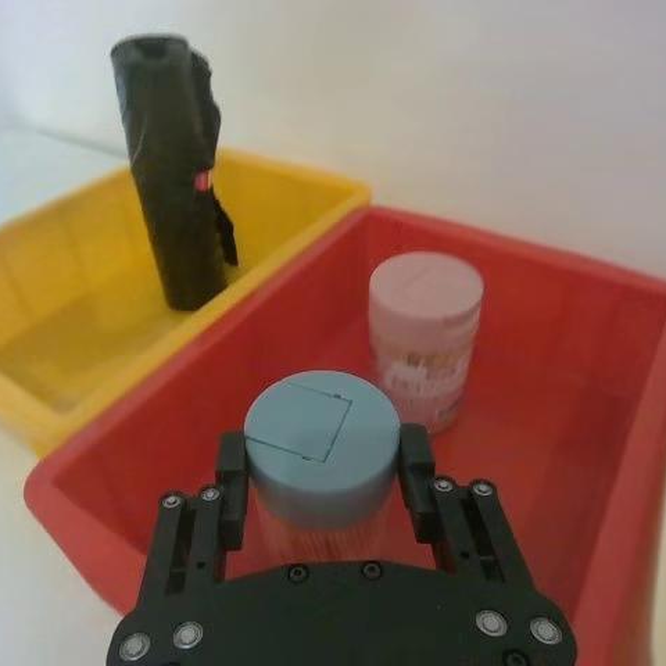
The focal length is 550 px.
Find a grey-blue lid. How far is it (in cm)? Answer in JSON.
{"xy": [322, 429], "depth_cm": 16.6}
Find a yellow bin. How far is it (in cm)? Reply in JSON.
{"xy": [39, 319], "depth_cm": 36.6}
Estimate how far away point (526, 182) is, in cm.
35.6
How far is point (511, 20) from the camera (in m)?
0.309
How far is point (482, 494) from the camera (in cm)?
14.7
